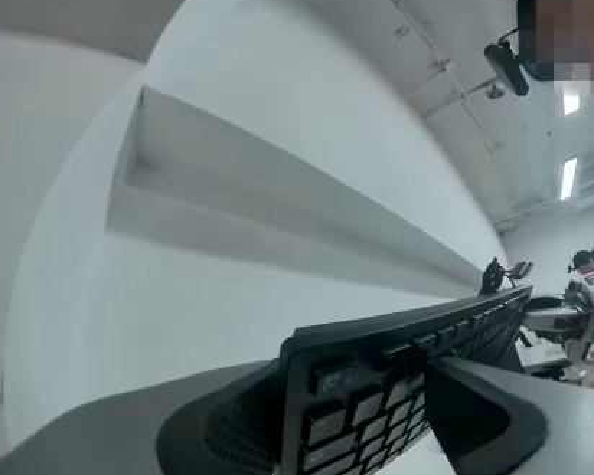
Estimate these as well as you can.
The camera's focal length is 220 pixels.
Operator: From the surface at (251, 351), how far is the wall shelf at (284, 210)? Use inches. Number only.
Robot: 12.4
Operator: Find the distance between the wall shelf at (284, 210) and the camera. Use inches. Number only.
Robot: 20.9
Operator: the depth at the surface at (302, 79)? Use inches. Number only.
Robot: 20.3
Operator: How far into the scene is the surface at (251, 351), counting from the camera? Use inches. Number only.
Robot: 14.3
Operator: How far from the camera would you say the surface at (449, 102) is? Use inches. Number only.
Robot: 60.9
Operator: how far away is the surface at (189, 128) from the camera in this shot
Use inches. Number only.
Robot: 13.2
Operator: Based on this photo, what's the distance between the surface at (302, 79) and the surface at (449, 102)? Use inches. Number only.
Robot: 75.8
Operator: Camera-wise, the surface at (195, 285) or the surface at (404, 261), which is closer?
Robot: surface at (195, 285)
